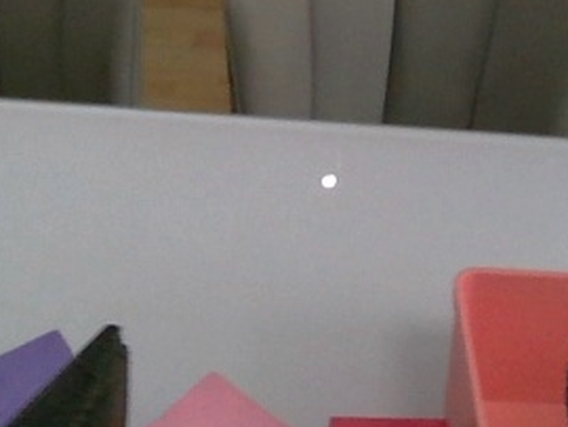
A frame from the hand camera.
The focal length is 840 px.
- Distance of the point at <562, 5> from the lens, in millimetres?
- Maybe 1000 mm.
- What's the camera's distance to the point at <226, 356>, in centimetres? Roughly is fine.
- About 54 cm.
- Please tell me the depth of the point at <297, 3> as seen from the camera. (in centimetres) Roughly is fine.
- 97 cm from the camera.
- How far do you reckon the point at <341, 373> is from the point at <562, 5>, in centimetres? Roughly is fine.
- Roughly 66 cm in a straight line.
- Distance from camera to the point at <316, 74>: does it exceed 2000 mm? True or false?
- False
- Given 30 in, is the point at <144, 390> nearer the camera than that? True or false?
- True
